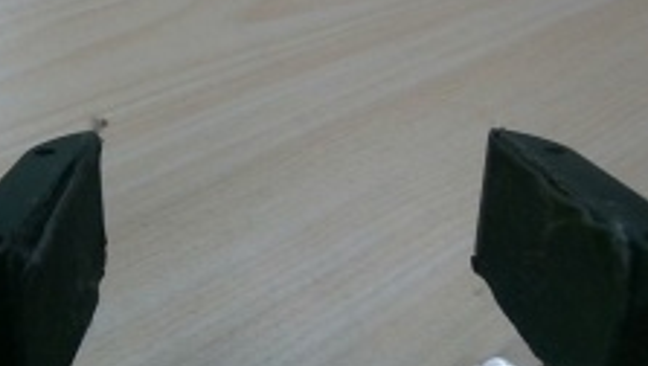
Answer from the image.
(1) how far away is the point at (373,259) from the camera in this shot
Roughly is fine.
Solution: Roughly 16 centimeters from the viewpoint.
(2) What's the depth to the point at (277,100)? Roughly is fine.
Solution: 19 centimeters or so.
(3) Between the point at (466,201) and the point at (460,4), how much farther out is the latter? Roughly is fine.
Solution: Estimated 7 centimeters.
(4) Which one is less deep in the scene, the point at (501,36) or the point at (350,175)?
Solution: The point at (350,175) is nearer the lens.
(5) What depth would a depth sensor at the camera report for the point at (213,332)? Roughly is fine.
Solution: That's 14 centimeters.
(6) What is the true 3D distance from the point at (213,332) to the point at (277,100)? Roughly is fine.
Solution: Roughly 8 centimeters.
